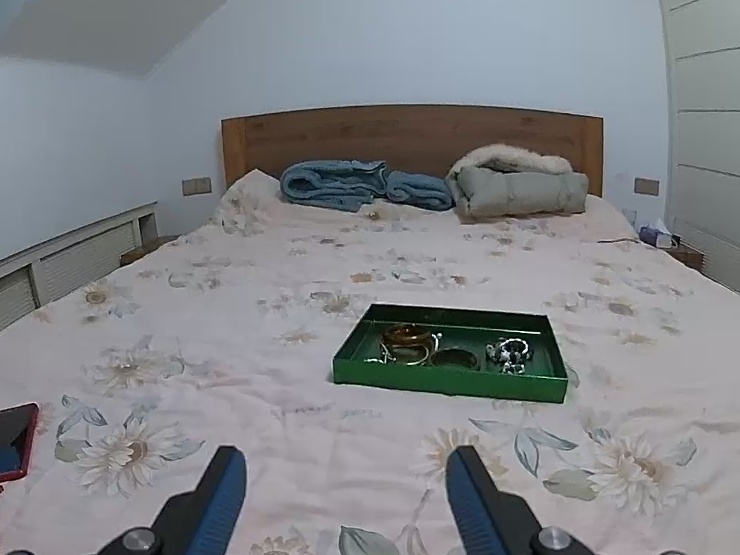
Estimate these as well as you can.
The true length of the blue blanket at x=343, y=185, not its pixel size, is 41.7 cm.
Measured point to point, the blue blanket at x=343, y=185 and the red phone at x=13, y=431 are 147.3 cm apart.
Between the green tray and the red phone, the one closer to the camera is the red phone.
